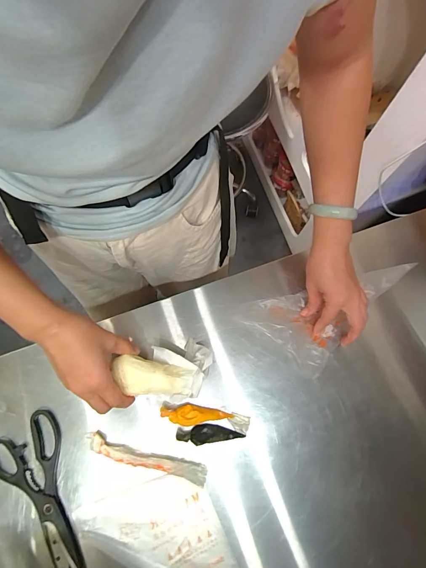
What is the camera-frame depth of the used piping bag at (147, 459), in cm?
41.3
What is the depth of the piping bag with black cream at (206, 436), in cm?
42.4
